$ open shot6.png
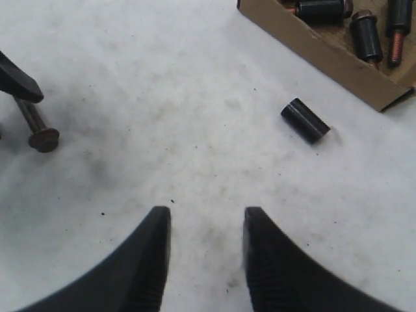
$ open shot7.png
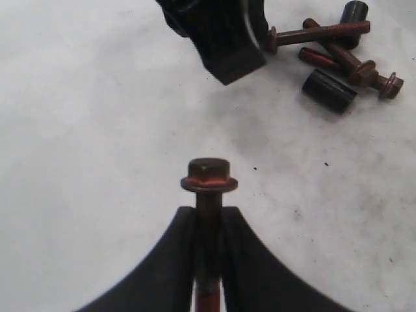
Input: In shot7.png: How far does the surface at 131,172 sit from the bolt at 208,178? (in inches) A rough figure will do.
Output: 5
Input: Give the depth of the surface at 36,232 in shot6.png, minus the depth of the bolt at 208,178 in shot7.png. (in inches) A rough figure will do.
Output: 4
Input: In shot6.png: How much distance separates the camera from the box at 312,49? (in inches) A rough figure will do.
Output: 10
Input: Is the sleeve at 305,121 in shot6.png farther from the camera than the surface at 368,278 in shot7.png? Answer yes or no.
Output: yes
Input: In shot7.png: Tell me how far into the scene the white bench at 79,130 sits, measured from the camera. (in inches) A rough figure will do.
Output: 9
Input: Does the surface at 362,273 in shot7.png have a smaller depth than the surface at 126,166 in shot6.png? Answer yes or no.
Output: yes
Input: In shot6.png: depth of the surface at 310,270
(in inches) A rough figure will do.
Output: 3
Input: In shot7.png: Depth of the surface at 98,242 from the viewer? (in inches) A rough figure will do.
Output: 8
